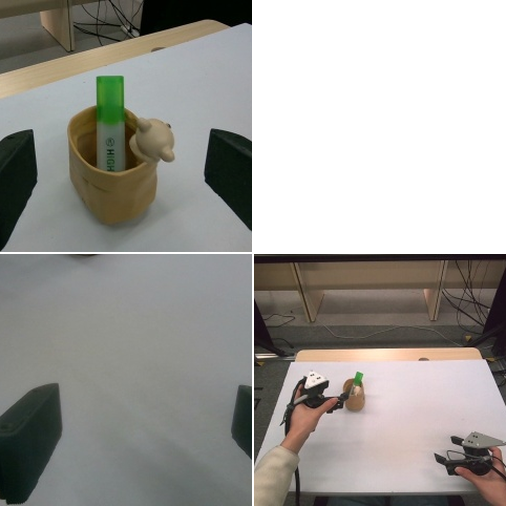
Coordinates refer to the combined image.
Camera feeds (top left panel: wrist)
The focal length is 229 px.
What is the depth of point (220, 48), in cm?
46.5
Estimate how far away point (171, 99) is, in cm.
34.5
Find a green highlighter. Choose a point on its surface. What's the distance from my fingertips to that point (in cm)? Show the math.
Where the fingertips would meet: at (122, 141), depth ≈ 11.4 cm
Green highlighter: at (109, 123), depth ≈ 19.5 cm
Ahead = object depth - fingertip depth = 19.5 - 11.4 = 8.1 cm
Right of the fingertips ≈ -0.4 cm
Down from the fingertips ≈ -1.0 cm
Straight-line distance = sqrt(ahead^2 + right^2 + down^2) = sqrt(8.1^2 + (-0.4)^2 + (-1.0)^2) = 8.2 cm
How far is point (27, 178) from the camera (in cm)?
9.0
